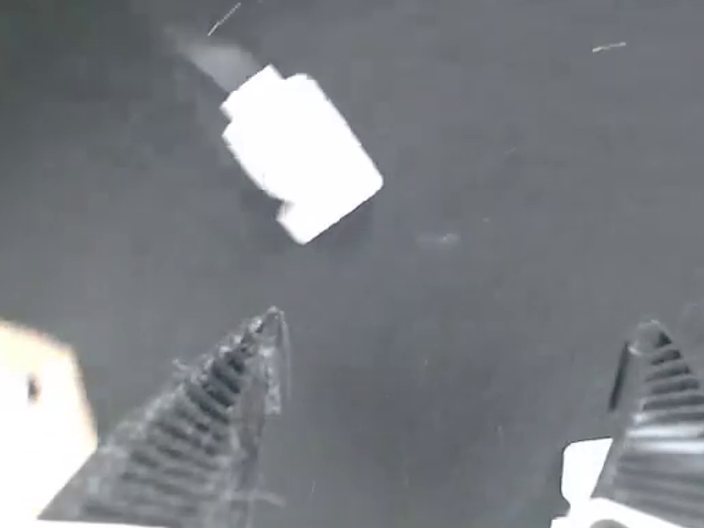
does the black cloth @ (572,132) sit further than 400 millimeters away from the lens no
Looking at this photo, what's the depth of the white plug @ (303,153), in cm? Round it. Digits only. 22
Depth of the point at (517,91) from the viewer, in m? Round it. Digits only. 0.25
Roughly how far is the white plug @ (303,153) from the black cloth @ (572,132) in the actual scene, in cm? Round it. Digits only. 11
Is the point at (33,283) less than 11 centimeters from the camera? no
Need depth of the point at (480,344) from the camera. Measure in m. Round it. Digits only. 0.27
